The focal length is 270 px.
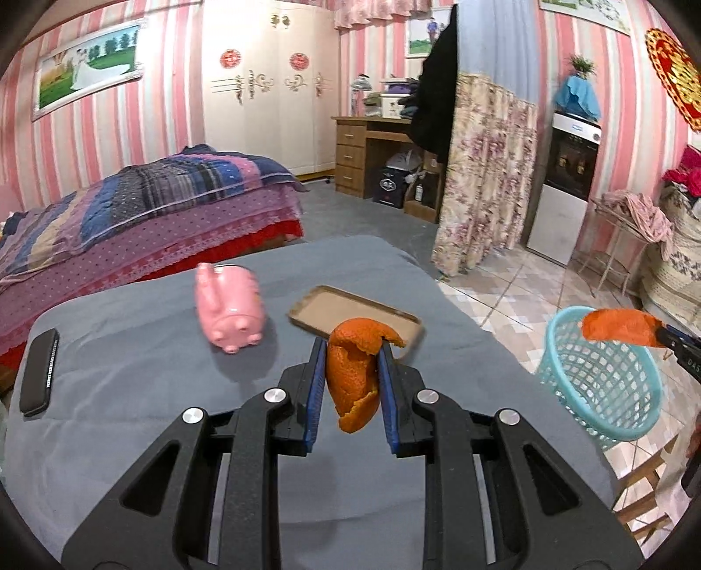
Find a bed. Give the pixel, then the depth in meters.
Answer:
(145, 206), 0.812 meters

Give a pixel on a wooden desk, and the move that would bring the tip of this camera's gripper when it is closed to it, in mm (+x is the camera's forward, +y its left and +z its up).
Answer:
[364, 149], offset (1974, -121, 1126)

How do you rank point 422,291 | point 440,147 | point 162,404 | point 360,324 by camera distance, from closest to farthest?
point 360,324 < point 162,404 < point 422,291 < point 440,147

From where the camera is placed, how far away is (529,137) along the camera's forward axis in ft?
3.62

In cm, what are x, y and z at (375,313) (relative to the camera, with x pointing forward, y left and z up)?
(32.4, -3.1, -4.1)

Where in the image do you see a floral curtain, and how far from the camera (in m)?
(486, 176), 1.027 m

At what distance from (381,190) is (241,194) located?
142.0 centimetres

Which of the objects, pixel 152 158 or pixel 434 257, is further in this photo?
pixel 152 158

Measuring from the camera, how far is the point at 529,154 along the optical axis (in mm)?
1166

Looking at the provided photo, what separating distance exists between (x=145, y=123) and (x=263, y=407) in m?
3.12

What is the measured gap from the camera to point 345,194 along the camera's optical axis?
2475 mm

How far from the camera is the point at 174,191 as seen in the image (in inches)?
34.98

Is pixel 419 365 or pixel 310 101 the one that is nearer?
pixel 419 365

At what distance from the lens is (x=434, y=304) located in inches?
13.58

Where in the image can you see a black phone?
(40, 373)

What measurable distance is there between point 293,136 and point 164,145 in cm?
141.3

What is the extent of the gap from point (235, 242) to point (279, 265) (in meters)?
0.85

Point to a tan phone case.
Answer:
(355, 314)

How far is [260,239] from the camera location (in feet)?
4.00

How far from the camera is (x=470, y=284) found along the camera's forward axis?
1.26 meters

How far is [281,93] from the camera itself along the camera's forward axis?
217.2 cm

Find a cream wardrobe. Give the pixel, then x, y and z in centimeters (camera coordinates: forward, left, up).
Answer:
(267, 83), at (202.8, 79.1, 188.2)

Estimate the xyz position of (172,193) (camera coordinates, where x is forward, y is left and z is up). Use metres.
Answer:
(0.881, 0.715, 0.344)
